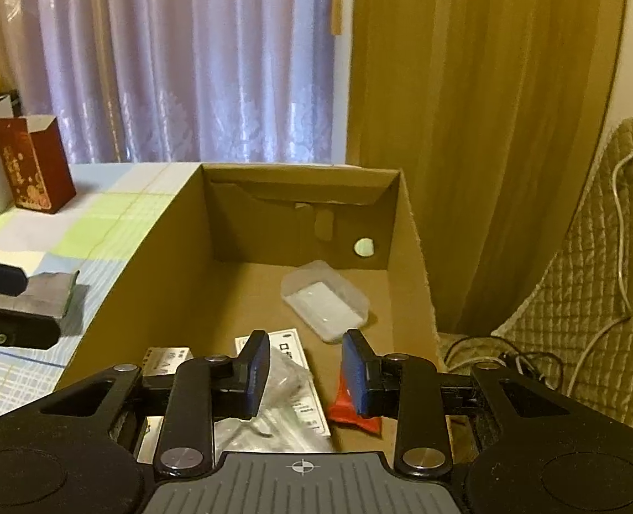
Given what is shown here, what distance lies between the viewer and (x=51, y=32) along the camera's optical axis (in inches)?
44.52

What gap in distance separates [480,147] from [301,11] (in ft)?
2.865

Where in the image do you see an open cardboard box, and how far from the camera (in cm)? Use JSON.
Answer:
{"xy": [137, 267], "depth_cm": 28.2}

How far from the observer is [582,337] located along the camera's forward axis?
22.56 inches

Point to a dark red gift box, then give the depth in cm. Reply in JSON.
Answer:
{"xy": [35, 170], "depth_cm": 49.8}

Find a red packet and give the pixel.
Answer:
[349,412]

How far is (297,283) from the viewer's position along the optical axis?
0.429m

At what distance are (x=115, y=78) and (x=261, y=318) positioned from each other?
1304 millimetres

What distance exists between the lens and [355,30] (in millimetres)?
545

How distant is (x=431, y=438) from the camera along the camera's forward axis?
64 mm

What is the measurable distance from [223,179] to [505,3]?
499mm

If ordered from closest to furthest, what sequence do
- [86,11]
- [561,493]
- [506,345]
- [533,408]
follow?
[561,493]
[533,408]
[506,345]
[86,11]

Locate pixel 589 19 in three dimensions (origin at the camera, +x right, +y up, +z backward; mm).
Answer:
(455, 382, -489)

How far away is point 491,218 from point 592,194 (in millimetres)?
209

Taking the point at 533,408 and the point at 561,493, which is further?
the point at 533,408

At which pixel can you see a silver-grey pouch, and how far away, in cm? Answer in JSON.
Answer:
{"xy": [52, 294], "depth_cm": 37.4}

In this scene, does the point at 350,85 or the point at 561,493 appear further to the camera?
the point at 350,85

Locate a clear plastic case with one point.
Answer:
[325,300]

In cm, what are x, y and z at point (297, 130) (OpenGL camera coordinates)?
(-6.8, 45.6, -145.5)

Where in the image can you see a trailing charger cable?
(621,244)

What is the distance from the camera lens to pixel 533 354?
0.699 metres

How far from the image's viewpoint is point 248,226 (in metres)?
0.439

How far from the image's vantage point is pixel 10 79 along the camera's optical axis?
123.8cm
